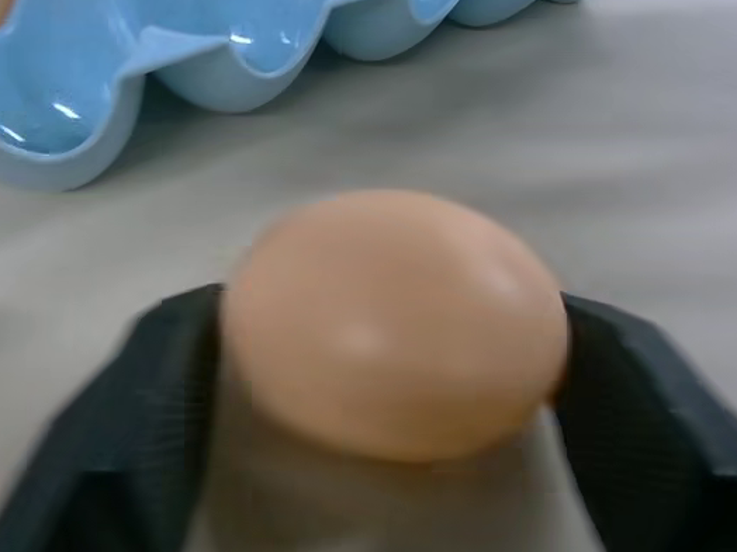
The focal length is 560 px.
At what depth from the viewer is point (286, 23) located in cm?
14.6

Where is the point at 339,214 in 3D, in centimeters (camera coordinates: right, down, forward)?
(-0.5, -1.0, 8.6)

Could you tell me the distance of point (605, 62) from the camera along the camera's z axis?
0.599ft

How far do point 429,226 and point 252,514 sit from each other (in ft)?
0.16

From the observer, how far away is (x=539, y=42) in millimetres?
188

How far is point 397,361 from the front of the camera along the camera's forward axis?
0.242 feet

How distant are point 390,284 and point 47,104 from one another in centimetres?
10.0

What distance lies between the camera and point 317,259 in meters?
0.08

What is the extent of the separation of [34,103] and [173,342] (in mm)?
86

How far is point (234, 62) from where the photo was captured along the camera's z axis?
0.12 meters

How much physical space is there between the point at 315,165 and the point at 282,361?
0.07 metres

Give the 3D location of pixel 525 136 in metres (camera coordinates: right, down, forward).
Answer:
(0.043, -0.038, 0.153)

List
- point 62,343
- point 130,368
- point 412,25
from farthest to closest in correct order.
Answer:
1. point 412,25
2. point 62,343
3. point 130,368

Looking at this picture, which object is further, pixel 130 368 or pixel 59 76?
pixel 59 76

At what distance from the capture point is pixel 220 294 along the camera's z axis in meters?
0.09

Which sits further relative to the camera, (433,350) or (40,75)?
(40,75)

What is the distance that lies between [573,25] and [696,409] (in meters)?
0.17

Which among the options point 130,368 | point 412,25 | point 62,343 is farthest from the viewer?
point 412,25

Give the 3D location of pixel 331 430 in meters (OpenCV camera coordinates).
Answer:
(-0.005, 0.022, 0.078)

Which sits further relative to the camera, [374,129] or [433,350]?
[374,129]

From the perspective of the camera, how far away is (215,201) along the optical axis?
0.422 feet

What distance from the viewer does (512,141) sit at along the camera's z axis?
15.1 centimetres

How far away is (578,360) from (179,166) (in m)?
0.10
